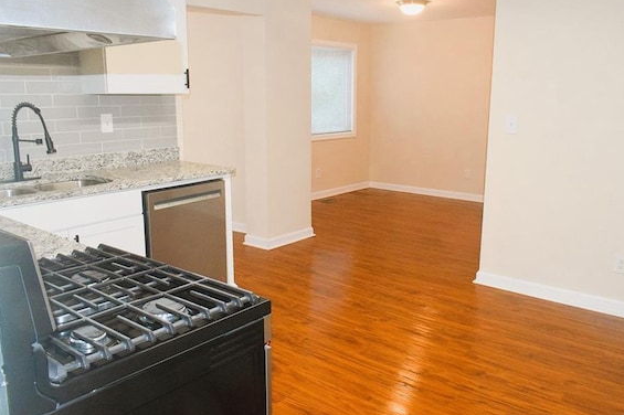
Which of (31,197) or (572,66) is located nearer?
(31,197)

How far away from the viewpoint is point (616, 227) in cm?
337

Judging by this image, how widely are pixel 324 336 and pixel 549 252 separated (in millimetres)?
1733

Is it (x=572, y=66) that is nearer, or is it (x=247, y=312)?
(x=247, y=312)

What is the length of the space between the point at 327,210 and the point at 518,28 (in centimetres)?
343

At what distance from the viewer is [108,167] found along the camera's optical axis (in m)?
3.39

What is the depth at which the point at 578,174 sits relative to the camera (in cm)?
347

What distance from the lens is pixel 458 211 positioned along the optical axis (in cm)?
650

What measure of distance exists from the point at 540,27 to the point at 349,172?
4.40 metres

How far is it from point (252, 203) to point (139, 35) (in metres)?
3.82

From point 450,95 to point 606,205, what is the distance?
4.00 meters

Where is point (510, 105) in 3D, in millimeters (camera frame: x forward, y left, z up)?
(3672, -1398, 718)

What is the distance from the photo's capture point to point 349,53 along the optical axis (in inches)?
293

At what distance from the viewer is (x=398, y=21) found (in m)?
7.23

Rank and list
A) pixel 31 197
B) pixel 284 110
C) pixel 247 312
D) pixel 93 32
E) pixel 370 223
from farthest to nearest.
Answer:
1. pixel 370 223
2. pixel 284 110
3. pixel 31 197
4. pixel 247 312
5. pixel 93 32

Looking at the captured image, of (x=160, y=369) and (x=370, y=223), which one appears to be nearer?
(x=160, y=369)

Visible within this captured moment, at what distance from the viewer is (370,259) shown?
4.57 meters

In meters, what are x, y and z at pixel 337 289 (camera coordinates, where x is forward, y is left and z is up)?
(3.87, -0.19, -0.61)

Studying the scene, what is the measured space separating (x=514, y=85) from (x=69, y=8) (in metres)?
3.28

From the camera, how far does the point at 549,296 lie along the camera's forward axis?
3676 millimetres

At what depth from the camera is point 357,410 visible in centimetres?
238

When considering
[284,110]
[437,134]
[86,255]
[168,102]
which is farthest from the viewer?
[437,134]

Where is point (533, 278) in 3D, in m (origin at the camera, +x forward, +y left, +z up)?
(3.75, -1.59, -0.51)
